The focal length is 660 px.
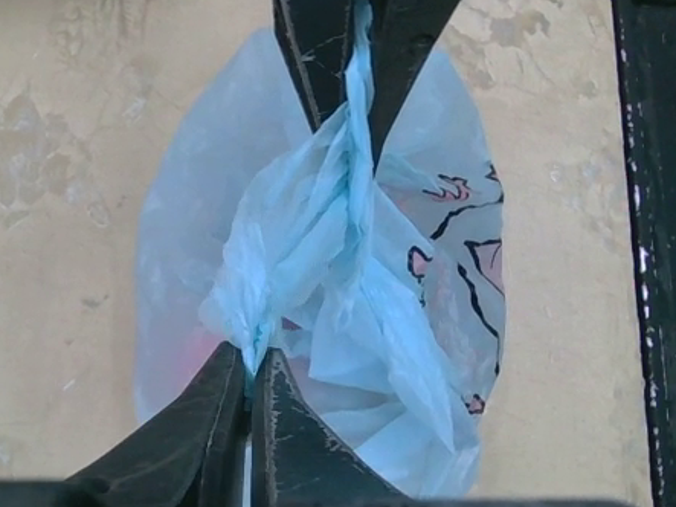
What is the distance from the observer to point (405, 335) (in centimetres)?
27.6

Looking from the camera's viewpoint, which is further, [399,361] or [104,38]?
[104,38]

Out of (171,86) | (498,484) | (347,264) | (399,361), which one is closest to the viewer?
(347,264)

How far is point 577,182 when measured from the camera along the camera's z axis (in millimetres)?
484

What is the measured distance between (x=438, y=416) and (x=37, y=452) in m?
0.258

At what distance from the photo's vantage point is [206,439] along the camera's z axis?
90 mm

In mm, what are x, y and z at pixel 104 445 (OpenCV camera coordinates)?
(-146, 119, 396)

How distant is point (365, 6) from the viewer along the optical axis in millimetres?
191

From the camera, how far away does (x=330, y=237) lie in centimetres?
22.4

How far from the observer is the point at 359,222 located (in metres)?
0.230

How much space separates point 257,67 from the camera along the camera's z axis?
0.455 m

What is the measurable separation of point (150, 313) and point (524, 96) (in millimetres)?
311

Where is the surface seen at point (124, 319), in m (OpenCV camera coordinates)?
(-0.139, 0.043, 0.416)

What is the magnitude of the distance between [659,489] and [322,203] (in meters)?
0.347

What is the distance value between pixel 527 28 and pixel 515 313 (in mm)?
221

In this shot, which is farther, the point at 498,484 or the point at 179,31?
the point at 179,31

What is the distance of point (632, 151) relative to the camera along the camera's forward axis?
19.39 inches

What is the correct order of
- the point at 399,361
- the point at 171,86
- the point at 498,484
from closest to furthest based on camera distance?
1. the point at 399,361
2. the point at 498,484
3. the point at 171,86

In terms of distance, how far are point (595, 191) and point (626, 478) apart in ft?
0.642

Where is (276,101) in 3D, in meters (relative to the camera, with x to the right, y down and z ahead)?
(-0.042, -0.102, 0.441)

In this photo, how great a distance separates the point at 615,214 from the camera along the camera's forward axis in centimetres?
48.1

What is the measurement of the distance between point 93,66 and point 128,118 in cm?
4.8
